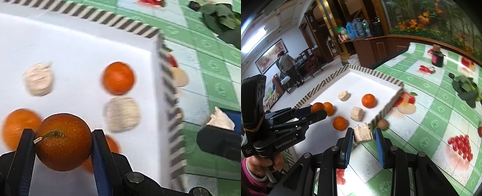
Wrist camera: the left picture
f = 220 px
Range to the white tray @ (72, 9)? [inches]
Approximately 9.8 inches.
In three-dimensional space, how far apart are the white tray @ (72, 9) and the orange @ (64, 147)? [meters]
0.197 meters or so.
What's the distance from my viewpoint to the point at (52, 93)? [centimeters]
Maybe 20.1 centimeters.
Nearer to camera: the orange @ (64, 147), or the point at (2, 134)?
That would be the orange @ (64, 147).
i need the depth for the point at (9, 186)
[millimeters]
Roughly 72 millimeters.
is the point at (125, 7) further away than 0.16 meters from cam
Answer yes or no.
Yes.
